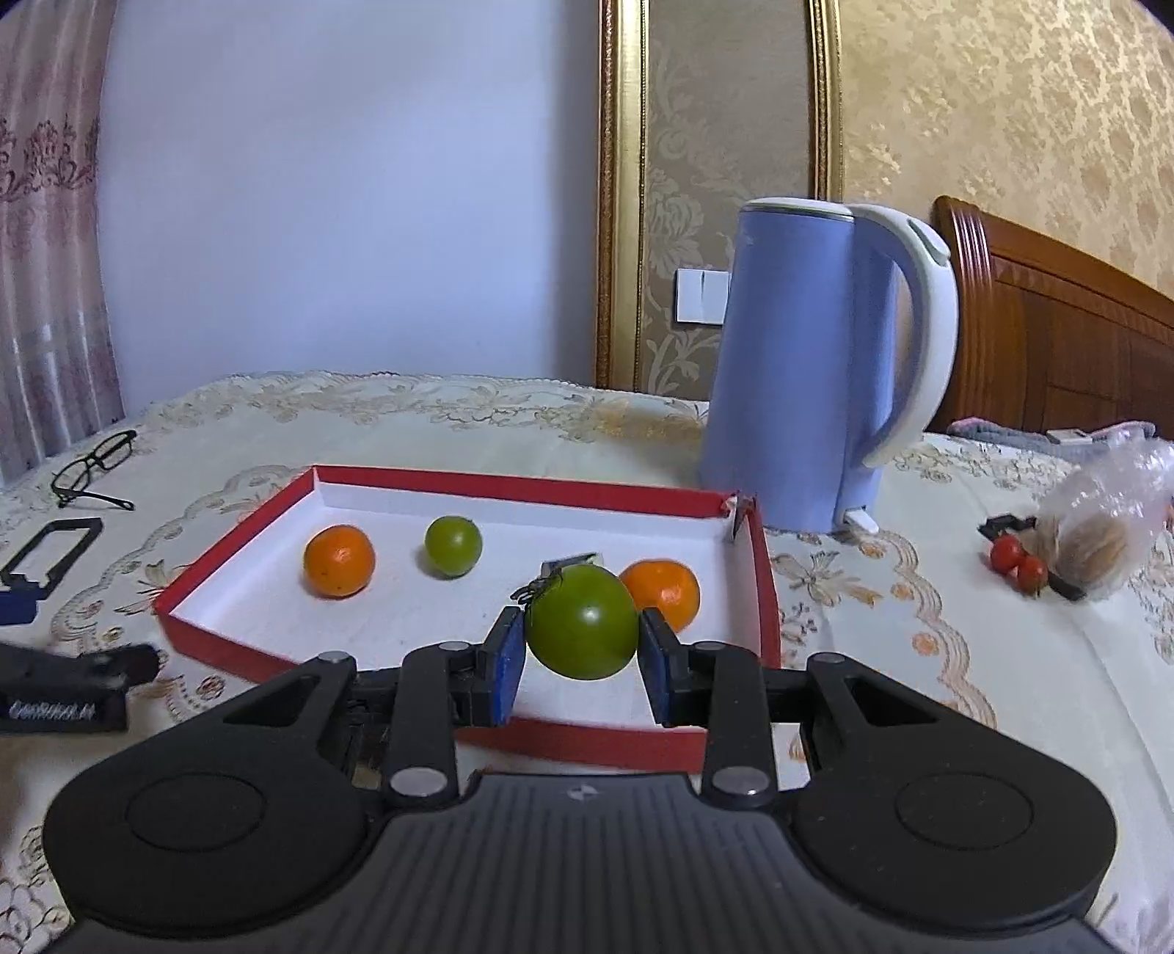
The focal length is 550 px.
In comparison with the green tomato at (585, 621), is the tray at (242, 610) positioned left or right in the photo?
left
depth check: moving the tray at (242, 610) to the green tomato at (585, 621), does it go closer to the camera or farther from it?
closer
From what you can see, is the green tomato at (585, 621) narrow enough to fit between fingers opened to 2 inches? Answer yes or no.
yes
